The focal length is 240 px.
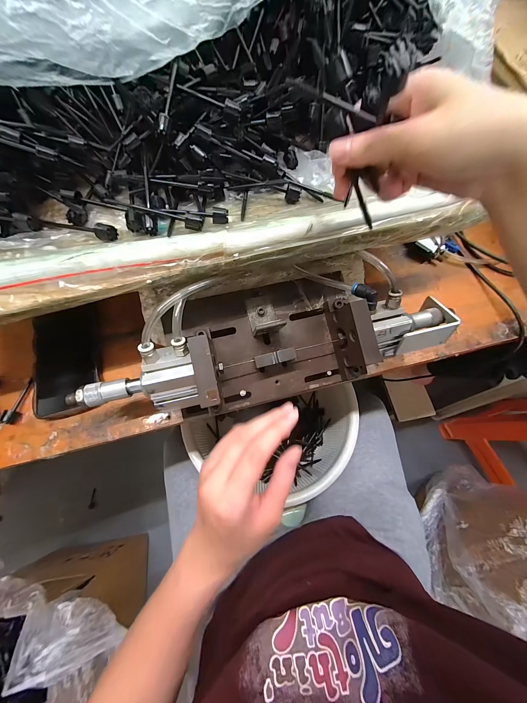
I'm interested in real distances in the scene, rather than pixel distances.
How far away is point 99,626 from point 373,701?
0.523 meters

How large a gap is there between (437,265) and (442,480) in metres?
0.650

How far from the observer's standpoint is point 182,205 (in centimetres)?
26.7

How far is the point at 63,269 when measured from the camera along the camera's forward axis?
0.218m

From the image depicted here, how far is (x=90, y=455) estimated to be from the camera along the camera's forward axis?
35.85 inches

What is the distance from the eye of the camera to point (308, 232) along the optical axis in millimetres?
250

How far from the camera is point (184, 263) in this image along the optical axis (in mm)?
235

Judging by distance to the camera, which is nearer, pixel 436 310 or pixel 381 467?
pixel 436 310

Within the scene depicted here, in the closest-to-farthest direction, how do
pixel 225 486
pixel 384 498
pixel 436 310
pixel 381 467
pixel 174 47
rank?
1. pixel 225 486
2. pixel 174 47
3. pixel 436 310
4. pixel 384 498
5. pixel 381 467

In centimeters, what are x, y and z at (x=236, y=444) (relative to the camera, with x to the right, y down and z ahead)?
(-2.1, 7.3, 19.2)

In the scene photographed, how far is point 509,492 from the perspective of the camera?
0.595 m

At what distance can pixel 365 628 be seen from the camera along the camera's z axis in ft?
0.644

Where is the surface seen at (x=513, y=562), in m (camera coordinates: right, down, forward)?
(0.526, 0.444, 0.516)

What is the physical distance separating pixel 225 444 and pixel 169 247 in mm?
183

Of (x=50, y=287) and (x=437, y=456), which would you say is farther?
(x=437, y=456)

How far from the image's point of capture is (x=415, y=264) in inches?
16.88

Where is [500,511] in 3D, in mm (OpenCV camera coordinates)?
(551, 372, 568)

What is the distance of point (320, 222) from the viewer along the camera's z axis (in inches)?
9.95

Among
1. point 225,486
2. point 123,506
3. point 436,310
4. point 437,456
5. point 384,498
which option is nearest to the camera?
point 225,486

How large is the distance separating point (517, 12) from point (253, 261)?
78.7 cm

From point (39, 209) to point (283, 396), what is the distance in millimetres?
341

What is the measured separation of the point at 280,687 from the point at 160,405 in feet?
0.788

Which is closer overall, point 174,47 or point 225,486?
point 225,486
